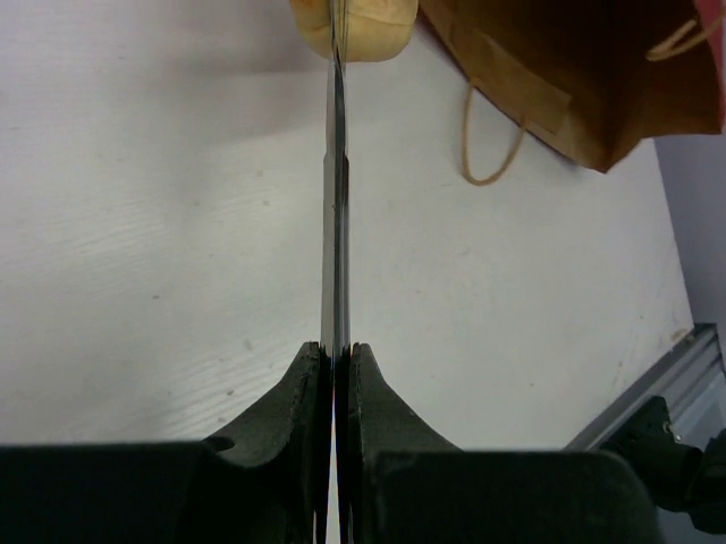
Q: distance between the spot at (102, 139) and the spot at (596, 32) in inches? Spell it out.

nineteen inches

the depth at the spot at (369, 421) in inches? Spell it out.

three inches

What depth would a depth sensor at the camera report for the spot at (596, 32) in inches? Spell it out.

eighteen inches

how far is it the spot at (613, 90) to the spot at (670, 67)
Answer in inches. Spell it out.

three inches

